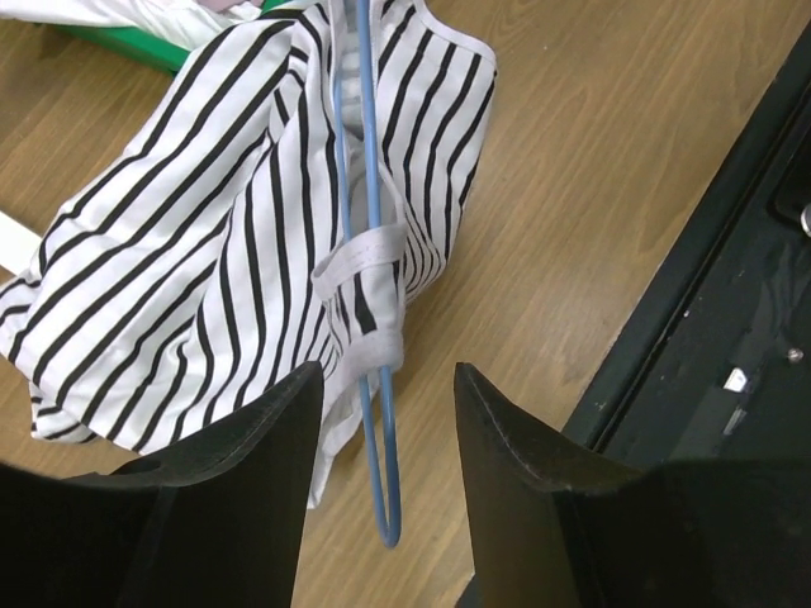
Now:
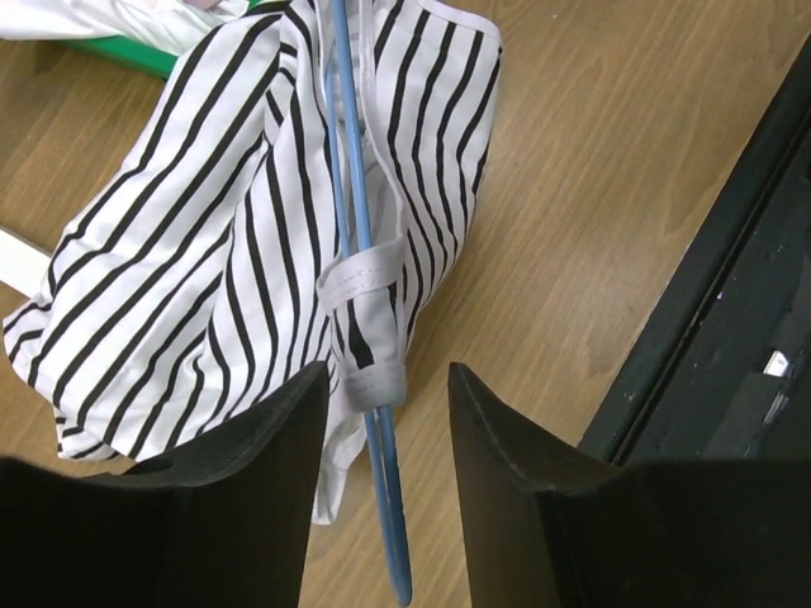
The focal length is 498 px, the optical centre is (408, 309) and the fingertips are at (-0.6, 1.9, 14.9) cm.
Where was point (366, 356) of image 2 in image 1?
[370, 322]
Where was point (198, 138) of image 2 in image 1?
[203, 129]
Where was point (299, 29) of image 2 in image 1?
[312, 36]
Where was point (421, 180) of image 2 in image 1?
[409, 189]
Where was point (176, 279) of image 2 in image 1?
[169, 265]
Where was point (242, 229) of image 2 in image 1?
[240, 219]
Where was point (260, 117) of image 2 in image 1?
[265, 114]
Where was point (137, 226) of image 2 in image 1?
[133, 211]
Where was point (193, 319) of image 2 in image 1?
[182, 305]
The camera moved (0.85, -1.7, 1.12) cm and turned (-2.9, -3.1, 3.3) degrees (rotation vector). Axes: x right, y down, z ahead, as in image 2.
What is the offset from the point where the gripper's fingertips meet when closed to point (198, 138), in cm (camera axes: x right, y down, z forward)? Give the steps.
Match in image 1: (203, 129)
Lens distortion: small
With the camera's turn undone = (203, 129) rotated by (2.9, 3.1, -3.3) degrees = (220, 116)
Disparity in x = 220 - 198 = 22 px
Pixels from centre = 220 - 408 = -188 px
Depth = (focal length * move right - pixels from centre * move ahead) / disparity = (498 * 0.85 - (-188) * 1.12) / 22 = (423.3 - (-210.56)) / 22 = 633.86 / 22 = 28.8 cm
Right of the camera ~ -12.3 cm
Down from the camera ~ -10.0 cm
From the fingertips = (right, down, depth) - fingertips = (-12.3, -10.0, 28.8) - (-0.6, 1.9, 14.9) = (-11.7, -11.9, 13.9) cm
Between the fingers? no
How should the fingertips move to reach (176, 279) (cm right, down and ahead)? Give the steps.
Match in image 1: (169, 265)
Lens distortion: small
With the camera's turn undone = (169, 265) rotated by (2.9, 3.1, -3.3) degrees = (197, 254)
Disparity in y = 254 - 279 = -25 px
Pixels from centre = 254 - 309 = -55 px
Depth = (focal length * move down - pixels from centre * move ahead) / disparity = (498 * (-1.7) - (-55) * 1.12) / (-25) = (-846.6 - (-61.6)) / (-25) = -785 / (-25) = 31.4 cm
Right of the camera ~ -14.8 cm
Down from the camera ~ -2.0 cm
From the fingertips = (right, down, depth) - fingertips = (-14.8, -2.0, 31.4) - (-0.6, 1.9, 14.9) = (-14.2, -3.9, 16.5) cm
Between the fingers? no
